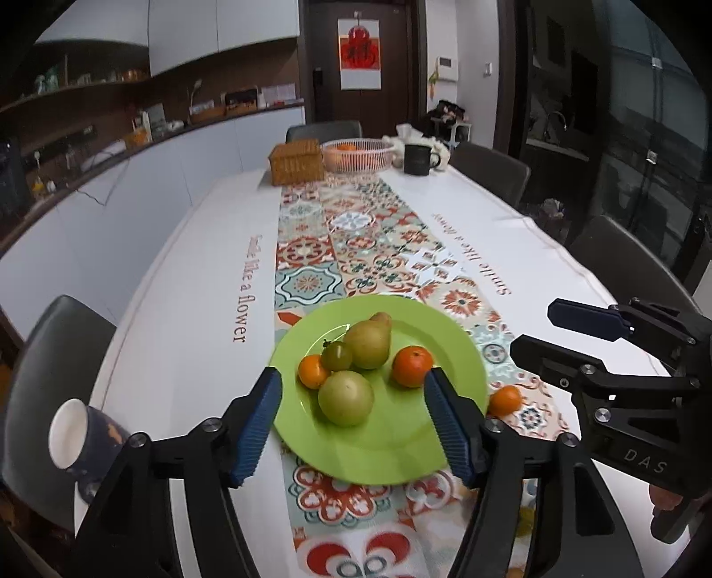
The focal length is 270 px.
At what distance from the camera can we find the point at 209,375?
0.279 m

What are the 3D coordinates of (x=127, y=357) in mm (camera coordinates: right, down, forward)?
(-329, 81, 293)

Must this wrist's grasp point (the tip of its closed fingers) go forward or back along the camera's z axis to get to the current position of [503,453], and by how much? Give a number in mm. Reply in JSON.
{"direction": "back", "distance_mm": 65}

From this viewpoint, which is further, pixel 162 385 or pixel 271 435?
pixel 162 385

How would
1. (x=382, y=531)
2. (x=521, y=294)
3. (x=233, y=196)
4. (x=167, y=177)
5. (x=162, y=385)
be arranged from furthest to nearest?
(x=167, y=177) → (x=233, y=196) → (x=521, y=294) → (x=162, y=385) → (x=382, y=531)

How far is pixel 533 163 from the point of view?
5.120 ft

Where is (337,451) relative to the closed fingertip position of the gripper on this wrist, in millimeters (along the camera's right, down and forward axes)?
(-13, 91, 75)

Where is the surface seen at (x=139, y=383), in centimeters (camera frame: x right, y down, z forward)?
(-27.7, 10.5, 26.4)

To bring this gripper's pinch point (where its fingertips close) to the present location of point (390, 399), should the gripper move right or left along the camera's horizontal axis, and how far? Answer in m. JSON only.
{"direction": "right", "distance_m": 0.037}

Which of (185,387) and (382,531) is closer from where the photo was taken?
(382,531)

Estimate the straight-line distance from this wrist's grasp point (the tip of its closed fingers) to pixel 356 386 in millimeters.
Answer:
96

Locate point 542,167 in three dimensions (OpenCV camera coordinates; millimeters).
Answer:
(1507, -1069, 1593)

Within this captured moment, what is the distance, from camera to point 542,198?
5.873 feet

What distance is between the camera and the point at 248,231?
532 mm

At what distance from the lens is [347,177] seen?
0.764 m

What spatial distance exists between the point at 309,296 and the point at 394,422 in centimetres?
20.7

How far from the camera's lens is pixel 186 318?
35.0cm

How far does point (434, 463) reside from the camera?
18.8cm

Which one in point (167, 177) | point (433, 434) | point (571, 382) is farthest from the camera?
point (167, 177)

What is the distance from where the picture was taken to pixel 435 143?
84.2cm

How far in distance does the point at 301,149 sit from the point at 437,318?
0.701 m

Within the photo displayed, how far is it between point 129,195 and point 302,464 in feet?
4.415

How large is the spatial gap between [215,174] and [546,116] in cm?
300.0

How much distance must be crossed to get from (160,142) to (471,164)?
1623mm

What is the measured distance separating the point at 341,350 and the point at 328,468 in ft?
0.344

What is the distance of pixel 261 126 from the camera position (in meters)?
1.425

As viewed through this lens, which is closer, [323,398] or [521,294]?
[323,398]
